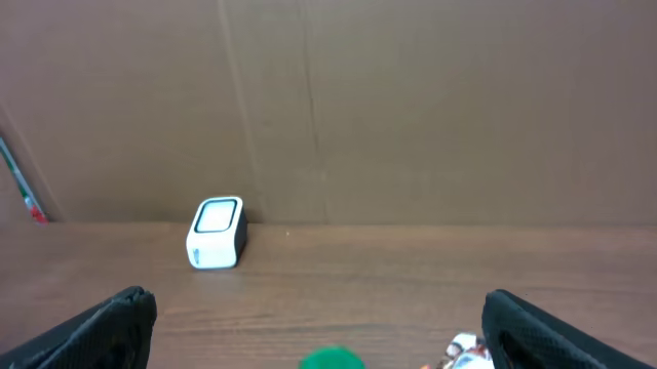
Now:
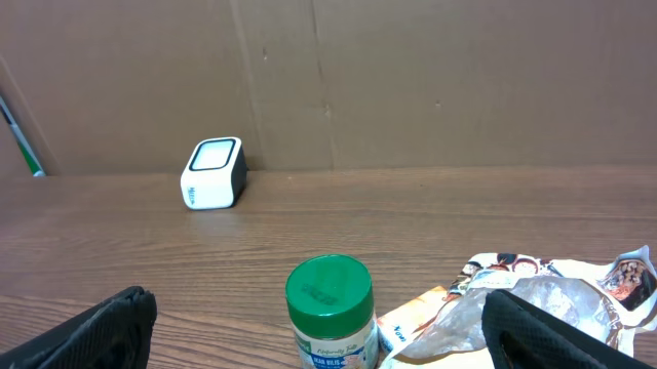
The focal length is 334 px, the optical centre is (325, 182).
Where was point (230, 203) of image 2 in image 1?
[233, 263]
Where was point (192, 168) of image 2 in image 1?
[197, 230]
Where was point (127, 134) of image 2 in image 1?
[131, 186]
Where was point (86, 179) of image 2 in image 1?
[89, 228]
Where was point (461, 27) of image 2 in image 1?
[444, 106]
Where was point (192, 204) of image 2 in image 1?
[197, 264]
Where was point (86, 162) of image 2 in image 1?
[89, 210]
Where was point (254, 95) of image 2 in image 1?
[254, 157]
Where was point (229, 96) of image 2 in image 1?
[230, 157]
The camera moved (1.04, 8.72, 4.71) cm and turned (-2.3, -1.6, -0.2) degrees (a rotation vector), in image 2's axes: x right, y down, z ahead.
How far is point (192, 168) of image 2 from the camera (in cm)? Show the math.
Same point in image 1: (197, 230)
Lens distortion: small
Without the rotation = (197, 230) rotated by (2.3, 1.6, 0.2) degrees = (208, 216)
Shift in y = 216 - 168 = 48 px
Pixels from centre = 216 - 182 = 34 px
Depth = (focal length * move down - pixels from centre * move ahead) / shift = (334 * 8.72 - 34 * 4.71) / 48 = (2912.48 - 160.14) / 48 = 2752.34 / 48 = 57.3 cm
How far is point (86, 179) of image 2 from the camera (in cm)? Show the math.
Same point in image 1: (89, 228)
Lens distortion: small
Without the rotation = (89, 228) rotated by (2.3, 1.6, 0.2) degrees = (104, 213)
Shift in y = 213 - 179 = 34 px
Pixels from centre = 213 - 182 = 31 px
Depth = (focal length * move down - pixels from centre * move ahead) / shift = (334 * 8.72 - 31 * 4.71) / 34 = (2912.48 - 146.01) / 34 = 2766.47 / 34 = 81.4 cm
